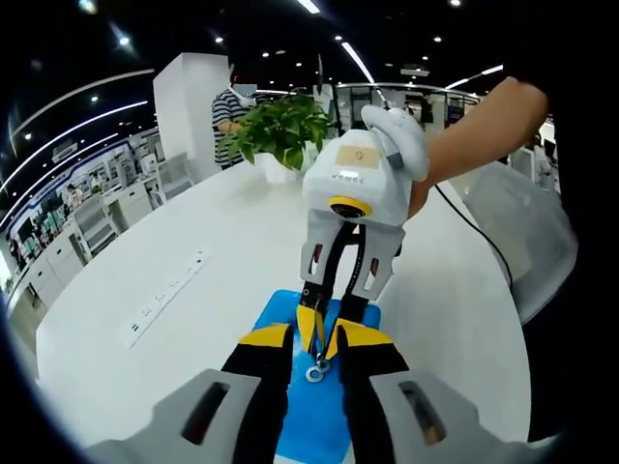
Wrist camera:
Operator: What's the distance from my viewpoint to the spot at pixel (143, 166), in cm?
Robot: about 224.9 centimeters
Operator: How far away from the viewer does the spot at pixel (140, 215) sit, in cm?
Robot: about 170.8 centimeters
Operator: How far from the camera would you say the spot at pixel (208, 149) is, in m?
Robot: about 2.631 meters
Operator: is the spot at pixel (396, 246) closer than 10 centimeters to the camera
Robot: no
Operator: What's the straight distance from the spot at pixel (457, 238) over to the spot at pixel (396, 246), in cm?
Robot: about 30.6 centimeters
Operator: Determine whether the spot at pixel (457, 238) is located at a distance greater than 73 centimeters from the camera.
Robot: no
